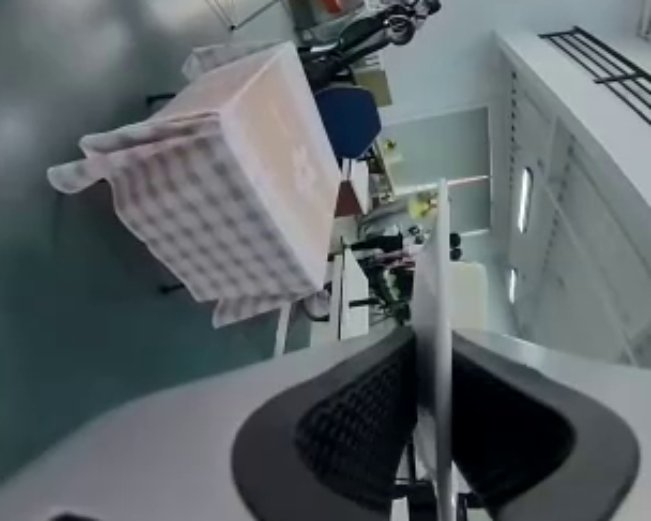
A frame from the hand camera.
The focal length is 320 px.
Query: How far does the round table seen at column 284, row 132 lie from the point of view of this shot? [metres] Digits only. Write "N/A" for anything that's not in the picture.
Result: N/A
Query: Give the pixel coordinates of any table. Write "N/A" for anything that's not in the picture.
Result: column 234, row 191
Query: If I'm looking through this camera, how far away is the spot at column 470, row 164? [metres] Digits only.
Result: 5.01
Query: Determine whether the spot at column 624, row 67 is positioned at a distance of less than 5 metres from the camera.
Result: Yes.
